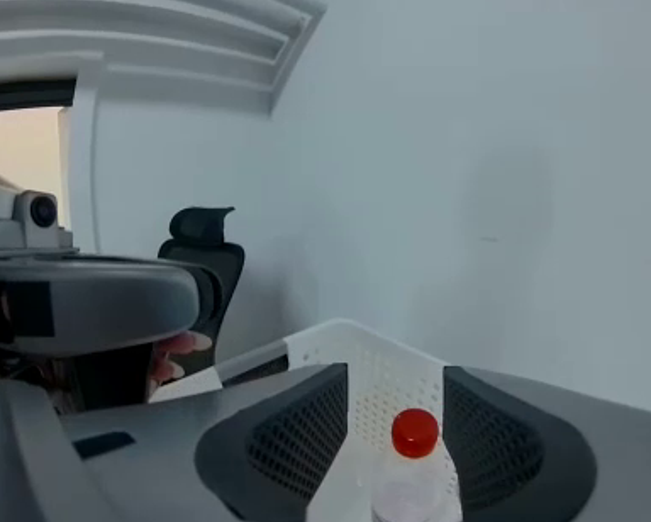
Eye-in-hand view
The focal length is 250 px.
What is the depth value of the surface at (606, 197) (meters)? 0.309 m
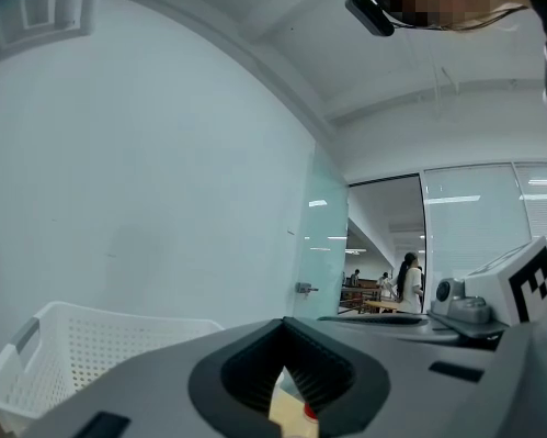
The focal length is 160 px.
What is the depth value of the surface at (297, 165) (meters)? 1.408 m
